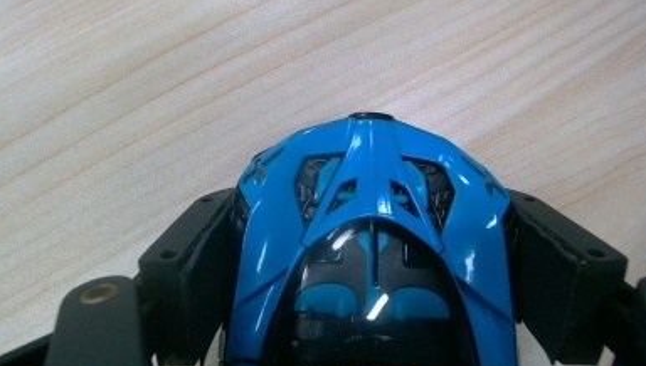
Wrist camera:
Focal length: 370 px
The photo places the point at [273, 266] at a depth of 0.070 metres.
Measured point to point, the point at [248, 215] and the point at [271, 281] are 0.014 metres apart.
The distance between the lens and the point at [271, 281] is 0.069 metres.
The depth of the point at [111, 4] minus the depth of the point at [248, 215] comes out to 0.054 metres.
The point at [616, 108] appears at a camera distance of 0.117 metres.
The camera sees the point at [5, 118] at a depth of 0.117 metres.
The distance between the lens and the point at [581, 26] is 0.125 metres.
